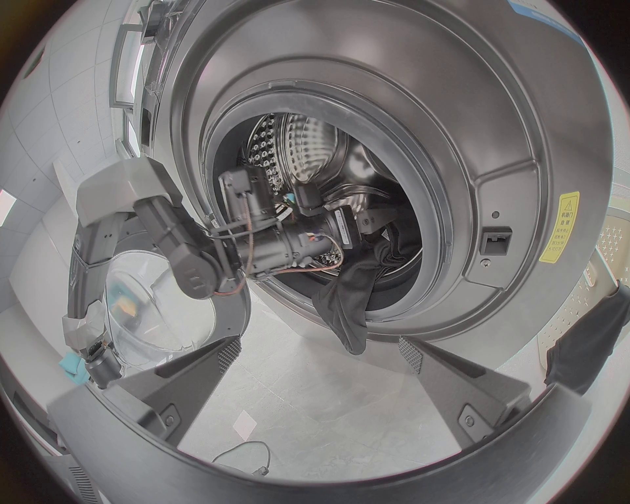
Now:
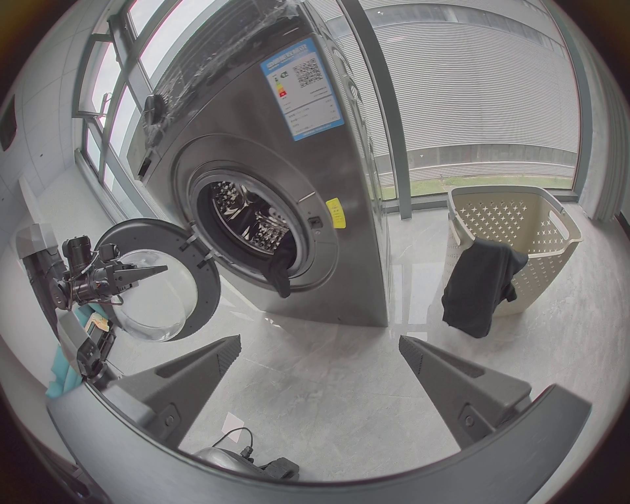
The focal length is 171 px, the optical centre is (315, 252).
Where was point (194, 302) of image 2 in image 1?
[211, 326]
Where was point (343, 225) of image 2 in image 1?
[554, 259]
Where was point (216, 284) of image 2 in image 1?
[243, 307]
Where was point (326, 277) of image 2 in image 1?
[438, 334]
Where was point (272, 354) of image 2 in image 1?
[308, 397]
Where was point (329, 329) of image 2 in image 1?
[392, 378]
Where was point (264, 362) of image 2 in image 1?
[297, 404]
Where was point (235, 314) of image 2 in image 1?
[264, 332]
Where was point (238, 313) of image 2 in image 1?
[268, 331]
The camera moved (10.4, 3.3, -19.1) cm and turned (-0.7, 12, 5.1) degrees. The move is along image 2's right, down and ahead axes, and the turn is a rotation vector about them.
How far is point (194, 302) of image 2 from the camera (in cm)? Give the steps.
Match in image 1: (211, 326)
Lens distortion: too large to triangulate
Depth ≈ 48.6 cm
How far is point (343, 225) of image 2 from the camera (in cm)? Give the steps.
Match in image 1: (554, 259)
Lens distortion: too large to triangulate
Depth ≈ 27.6 cm
